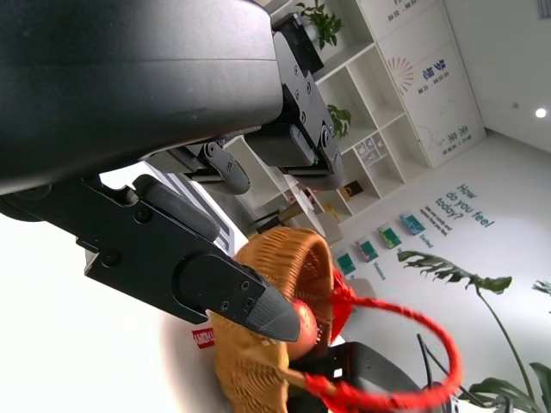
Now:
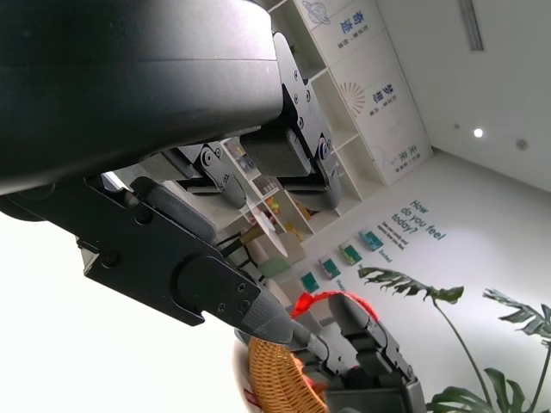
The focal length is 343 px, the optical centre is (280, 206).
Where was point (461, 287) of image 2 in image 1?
[509, 278]
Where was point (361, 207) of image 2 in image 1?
[403, 190]
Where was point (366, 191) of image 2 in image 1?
[409, 173]
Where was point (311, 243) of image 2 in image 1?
[349, 224]
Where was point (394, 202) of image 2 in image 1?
[439, 186]
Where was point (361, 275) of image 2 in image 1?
[400, 259]
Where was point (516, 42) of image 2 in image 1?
out of view
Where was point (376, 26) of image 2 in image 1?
out of view
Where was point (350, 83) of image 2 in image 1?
[399, 58]
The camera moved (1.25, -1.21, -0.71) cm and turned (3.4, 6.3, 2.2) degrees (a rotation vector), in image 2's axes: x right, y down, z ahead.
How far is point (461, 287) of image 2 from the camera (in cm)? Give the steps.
Match in image 1: (509, 278)
Lens distortion: small
Without the rotation = (509, 278) rotated by (-3.4, -6.3, -2.2) degrees = (463, 286)
Disparity in x = 463 − 461 = 2 px, too small to triangulate
Estimated depth ≈ 196.8 cm
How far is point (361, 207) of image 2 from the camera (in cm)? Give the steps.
Match in image 1: (403, 190)
Lens distortion: small
Without the rotation = (403, 190) rotated by (-3.4, -6.3, -2.2) degrees = (361, 207)
Disparity in x = 361 − 361 = 0 px, too small to triangulate
Estimated depth ≈ 417.0 cm
